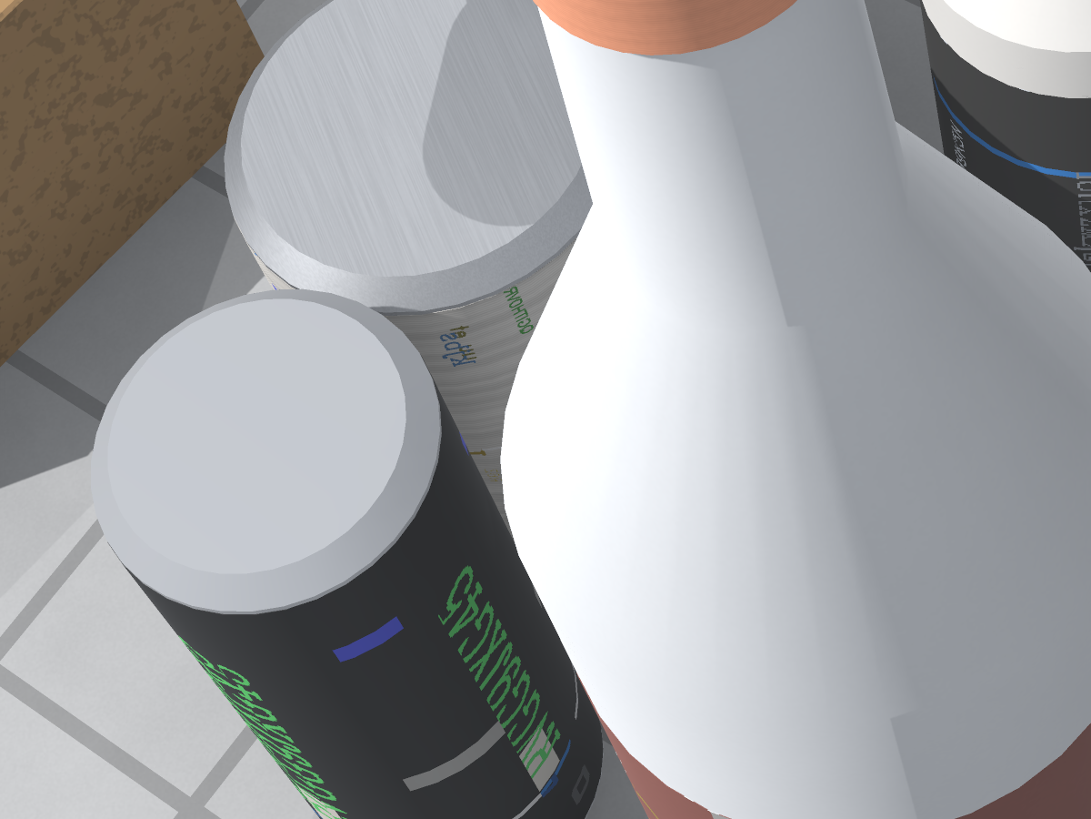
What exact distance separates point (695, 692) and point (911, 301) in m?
0.056

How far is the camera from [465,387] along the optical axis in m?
0.463

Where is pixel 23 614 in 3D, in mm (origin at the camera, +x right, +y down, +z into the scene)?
(-103, 40, 570)

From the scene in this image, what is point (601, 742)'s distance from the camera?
52.5cm

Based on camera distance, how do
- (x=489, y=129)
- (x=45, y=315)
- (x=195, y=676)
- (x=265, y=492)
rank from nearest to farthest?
(x=265, y=492), (x=489, y=129), (x=195, y=676), (x=45, y=315)

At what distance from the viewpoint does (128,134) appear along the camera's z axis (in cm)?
58.8

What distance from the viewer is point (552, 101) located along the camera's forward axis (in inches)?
17.76

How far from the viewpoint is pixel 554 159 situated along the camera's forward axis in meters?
0.446

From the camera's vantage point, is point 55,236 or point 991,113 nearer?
point 991,113

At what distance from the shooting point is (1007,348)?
308mm

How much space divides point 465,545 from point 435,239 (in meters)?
0.048

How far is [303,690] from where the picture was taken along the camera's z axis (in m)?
0.435

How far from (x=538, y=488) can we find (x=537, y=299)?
120 mm

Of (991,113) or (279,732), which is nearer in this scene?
(279,732)

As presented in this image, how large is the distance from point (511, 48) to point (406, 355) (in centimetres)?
6.2

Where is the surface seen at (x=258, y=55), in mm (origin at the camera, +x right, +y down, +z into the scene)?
(-60, -74, 605)

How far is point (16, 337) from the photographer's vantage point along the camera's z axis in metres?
0.597
